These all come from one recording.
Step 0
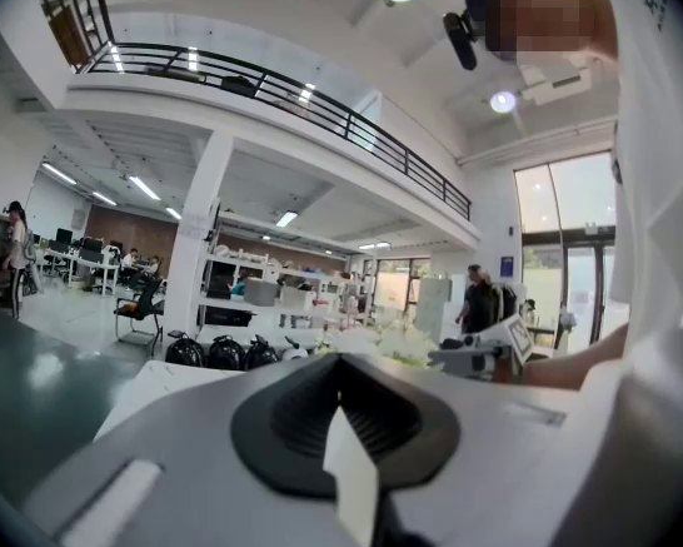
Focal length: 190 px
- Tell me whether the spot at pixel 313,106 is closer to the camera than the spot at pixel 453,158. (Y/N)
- Y
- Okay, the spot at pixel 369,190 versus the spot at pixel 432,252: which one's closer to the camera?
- the spot at pixel 369,190
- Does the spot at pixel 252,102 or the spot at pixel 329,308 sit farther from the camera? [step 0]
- the spot at pixel 329,308
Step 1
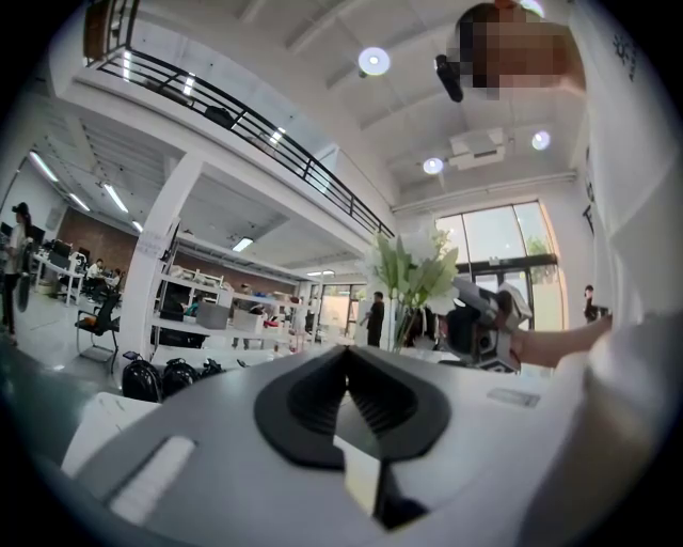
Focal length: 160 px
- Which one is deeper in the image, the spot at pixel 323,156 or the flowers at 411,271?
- the spot at pixel 323,156
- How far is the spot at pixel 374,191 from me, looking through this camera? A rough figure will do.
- 4.6 m
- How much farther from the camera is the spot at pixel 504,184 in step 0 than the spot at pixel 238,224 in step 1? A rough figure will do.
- 0.6 m
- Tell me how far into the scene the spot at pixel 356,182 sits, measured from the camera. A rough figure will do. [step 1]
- 4.0 m
